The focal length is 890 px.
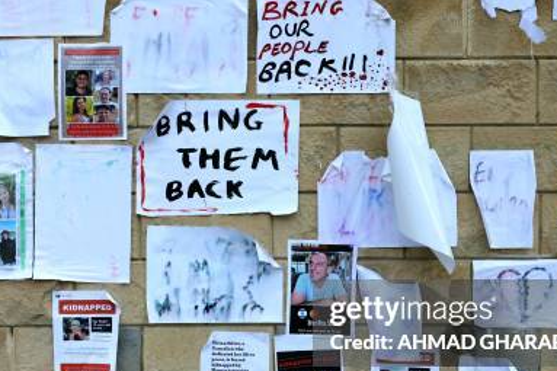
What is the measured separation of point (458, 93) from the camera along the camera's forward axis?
3.39m

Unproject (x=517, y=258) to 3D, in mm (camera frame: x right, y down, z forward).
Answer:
(898, 275, 3398)

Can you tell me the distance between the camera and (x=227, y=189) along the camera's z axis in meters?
3.36

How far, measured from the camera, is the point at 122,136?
3345 mm

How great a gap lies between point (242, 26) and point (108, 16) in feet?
1.66

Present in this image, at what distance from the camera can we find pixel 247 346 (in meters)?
3.35

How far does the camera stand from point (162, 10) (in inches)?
132

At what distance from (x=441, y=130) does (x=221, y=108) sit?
83 cm

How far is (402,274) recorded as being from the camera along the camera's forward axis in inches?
133

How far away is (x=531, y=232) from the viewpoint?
339 centimetres

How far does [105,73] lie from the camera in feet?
11.0

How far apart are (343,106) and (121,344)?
1233mm

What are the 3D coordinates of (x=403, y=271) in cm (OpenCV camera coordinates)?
(47, 33, 339)

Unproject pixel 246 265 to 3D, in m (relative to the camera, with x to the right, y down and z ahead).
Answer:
(-0.12, 0.30, 3.36)

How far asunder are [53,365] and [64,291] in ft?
0.95

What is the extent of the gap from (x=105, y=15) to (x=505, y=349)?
1.97 m

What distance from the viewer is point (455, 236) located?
339 centimetres

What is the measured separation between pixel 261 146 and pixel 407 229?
2.05 feet
